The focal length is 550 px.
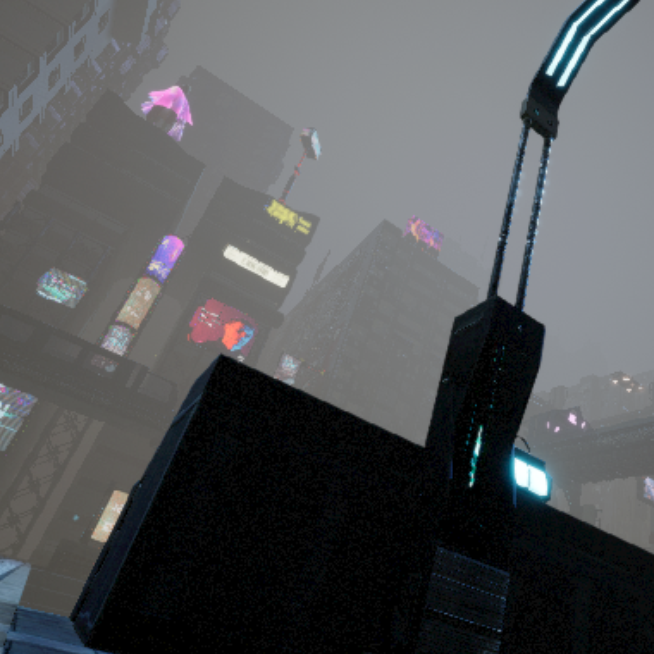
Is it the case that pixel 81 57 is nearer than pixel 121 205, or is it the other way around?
pixel 121 205

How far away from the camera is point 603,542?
17.4 feet

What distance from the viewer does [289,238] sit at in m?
69.9

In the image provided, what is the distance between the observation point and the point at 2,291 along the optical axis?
55219 mm

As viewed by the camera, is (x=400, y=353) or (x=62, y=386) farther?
(x=400, y=353)

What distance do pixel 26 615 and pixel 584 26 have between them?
7573mm

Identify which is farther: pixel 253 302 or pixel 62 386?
pixel 253 302

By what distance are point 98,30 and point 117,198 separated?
34.3 metres

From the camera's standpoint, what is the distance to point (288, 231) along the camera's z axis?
69.1 meters

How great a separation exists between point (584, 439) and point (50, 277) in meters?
48.1

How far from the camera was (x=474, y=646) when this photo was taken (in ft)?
10.8

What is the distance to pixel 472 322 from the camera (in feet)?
14.5

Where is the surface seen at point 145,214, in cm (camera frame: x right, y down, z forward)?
(-1816, -1158, 6202)

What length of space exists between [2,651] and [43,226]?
195 ft

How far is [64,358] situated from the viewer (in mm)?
49116

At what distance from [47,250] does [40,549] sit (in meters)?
27.4

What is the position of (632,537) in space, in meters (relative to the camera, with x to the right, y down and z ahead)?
(41.20, 28.41, 67.20)

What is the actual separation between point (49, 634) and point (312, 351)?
70.0 metres

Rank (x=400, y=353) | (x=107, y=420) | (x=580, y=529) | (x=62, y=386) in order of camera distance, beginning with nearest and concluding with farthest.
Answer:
(x=580, y=529) → (x=62, y=386) → (x=107, y=420) → (x=400, y=353)

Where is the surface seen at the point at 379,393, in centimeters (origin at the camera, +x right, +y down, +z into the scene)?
(674, 802, 6530)

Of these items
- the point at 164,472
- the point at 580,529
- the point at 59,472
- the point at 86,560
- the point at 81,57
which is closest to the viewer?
the point at 164,472

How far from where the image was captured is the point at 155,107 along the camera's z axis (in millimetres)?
68606

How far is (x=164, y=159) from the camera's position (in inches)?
2581
